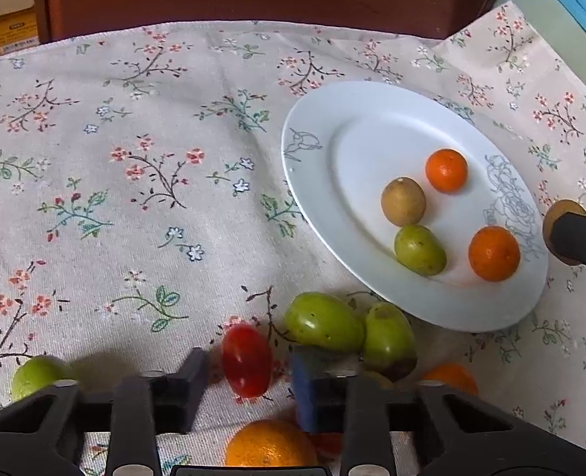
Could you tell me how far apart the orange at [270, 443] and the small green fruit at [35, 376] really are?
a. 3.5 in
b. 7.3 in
a
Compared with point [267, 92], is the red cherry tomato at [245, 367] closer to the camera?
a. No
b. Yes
b
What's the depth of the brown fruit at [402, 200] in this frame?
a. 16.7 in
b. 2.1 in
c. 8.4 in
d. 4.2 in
c
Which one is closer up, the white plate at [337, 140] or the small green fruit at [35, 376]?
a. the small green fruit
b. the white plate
a
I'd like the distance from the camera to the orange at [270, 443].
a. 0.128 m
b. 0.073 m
a
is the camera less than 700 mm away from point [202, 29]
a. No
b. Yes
b
